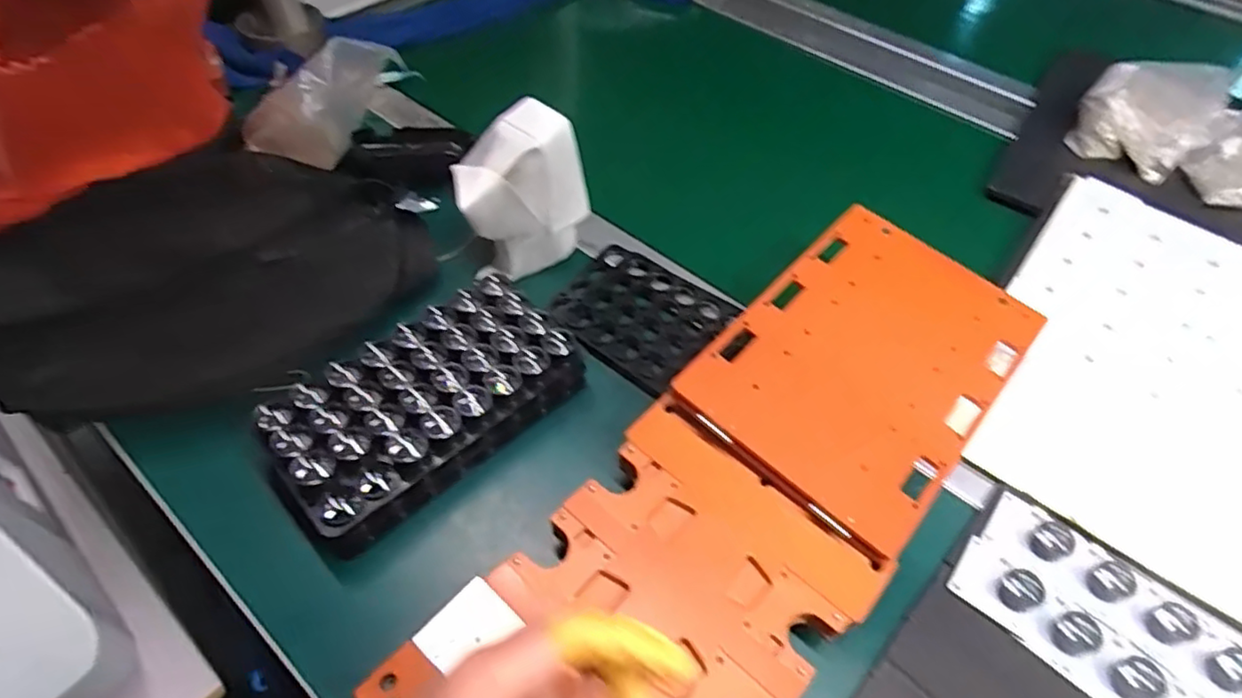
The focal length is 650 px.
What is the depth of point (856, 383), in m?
0.426
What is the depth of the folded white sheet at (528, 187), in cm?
51.0
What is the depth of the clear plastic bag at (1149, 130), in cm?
68.3
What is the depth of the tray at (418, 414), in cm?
43.2
